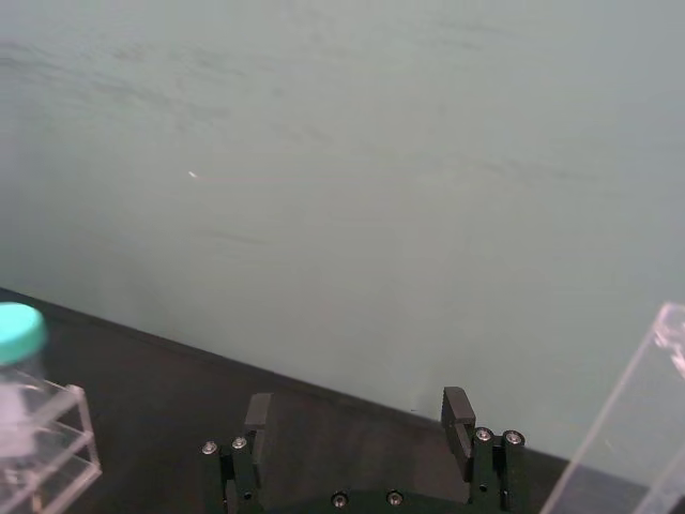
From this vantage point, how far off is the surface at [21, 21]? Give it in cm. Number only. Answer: 59
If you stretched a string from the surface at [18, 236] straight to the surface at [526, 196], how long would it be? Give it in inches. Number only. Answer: 34
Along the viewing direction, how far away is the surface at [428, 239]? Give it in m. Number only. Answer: 0.56
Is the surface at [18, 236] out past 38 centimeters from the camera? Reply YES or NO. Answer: YES
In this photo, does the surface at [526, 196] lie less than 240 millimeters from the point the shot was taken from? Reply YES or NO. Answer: NO
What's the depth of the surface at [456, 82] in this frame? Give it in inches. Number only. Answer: 18
